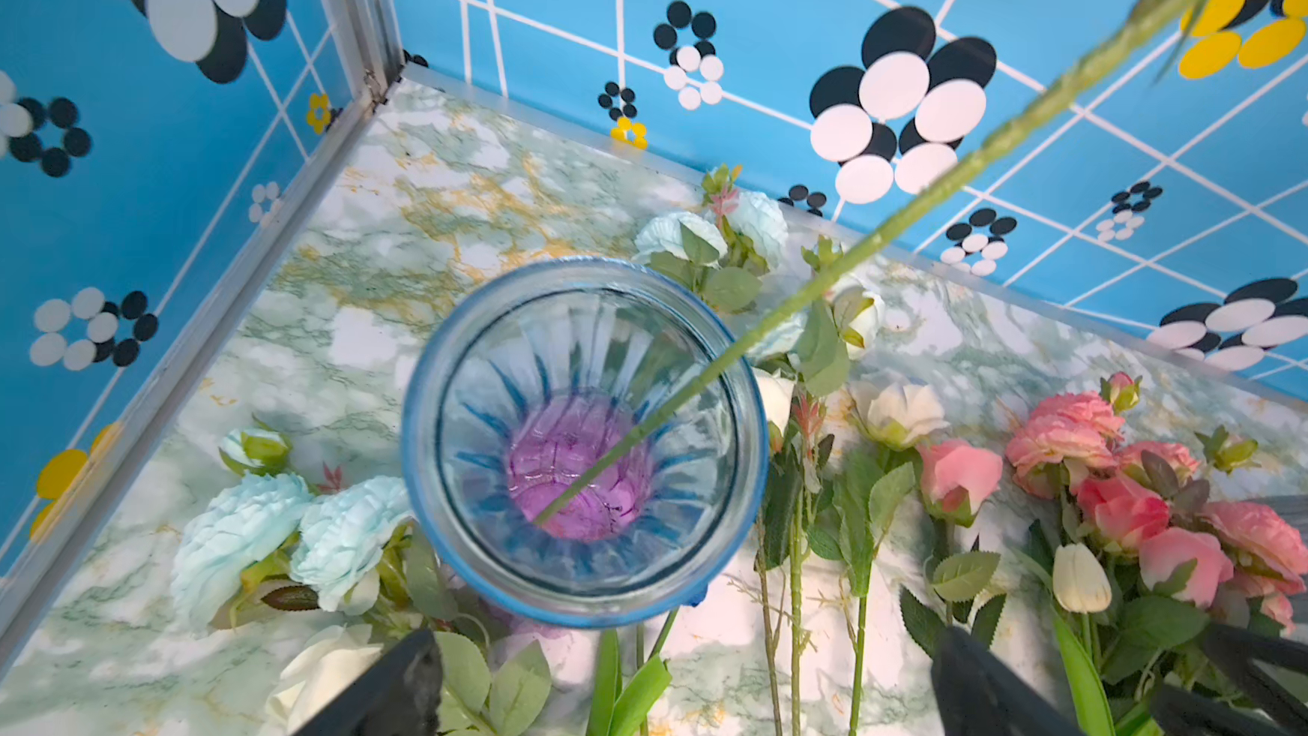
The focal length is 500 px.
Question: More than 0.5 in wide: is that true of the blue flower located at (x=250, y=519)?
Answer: Yes

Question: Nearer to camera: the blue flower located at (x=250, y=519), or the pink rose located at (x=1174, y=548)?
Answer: The blue flower

